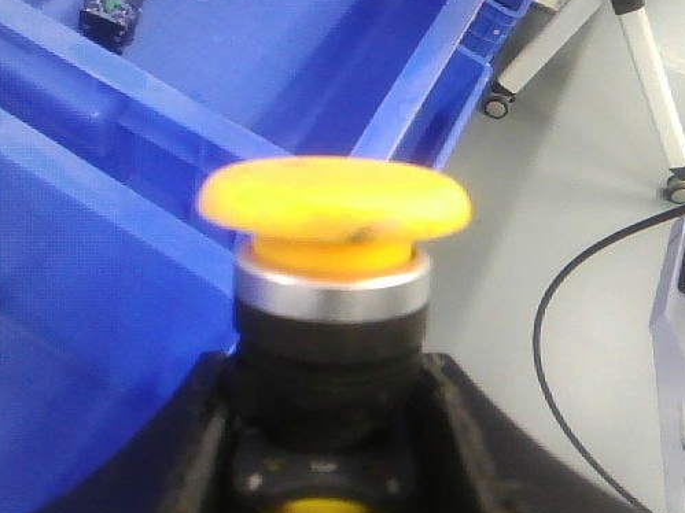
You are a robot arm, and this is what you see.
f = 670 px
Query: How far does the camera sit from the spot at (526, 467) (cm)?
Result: 8
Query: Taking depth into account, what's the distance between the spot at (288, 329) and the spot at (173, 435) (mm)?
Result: 20
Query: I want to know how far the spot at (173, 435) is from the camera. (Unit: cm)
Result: 9
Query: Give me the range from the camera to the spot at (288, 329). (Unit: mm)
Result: 92
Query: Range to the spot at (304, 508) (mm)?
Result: 94
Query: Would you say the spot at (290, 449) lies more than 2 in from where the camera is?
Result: yes
